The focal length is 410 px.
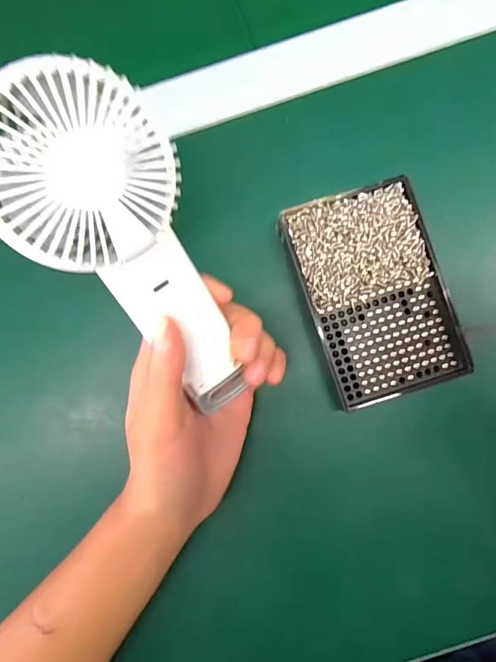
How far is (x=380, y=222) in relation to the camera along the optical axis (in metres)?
0.27

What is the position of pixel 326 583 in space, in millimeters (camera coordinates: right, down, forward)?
(59, 190, 312)

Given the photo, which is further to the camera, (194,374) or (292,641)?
(292,641)

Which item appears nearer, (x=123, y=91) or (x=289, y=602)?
(x=123, y=91)

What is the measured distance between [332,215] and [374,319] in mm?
74

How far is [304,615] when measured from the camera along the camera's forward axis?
303 mm

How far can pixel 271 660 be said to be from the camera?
0.29 m

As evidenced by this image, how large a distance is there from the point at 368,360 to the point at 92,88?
0.711 ft

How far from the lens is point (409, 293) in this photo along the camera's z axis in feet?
0.91

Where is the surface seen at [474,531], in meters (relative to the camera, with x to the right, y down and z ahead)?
(0.170, 0.150, 0.310)

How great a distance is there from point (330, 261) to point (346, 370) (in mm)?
73

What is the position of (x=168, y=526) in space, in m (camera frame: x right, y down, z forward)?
(-0.043, 0.106, 0.225)

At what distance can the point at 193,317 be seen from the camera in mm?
216

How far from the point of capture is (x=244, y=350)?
22.6cm

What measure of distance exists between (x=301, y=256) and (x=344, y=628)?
27.0cm

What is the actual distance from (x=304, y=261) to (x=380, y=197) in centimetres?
6.5

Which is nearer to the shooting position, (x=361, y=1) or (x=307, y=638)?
(x=307, y=638)

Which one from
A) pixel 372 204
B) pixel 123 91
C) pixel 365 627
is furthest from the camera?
pixel 365 627

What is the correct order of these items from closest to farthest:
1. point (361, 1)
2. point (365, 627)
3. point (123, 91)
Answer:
point (123, 91) < point (365, 627) < point (361, 1)

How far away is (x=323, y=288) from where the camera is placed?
276 millimetres

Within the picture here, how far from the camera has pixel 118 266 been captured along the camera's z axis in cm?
18.5

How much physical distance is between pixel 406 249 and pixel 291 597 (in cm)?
26.2

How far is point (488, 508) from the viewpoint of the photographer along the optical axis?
0.31 meters
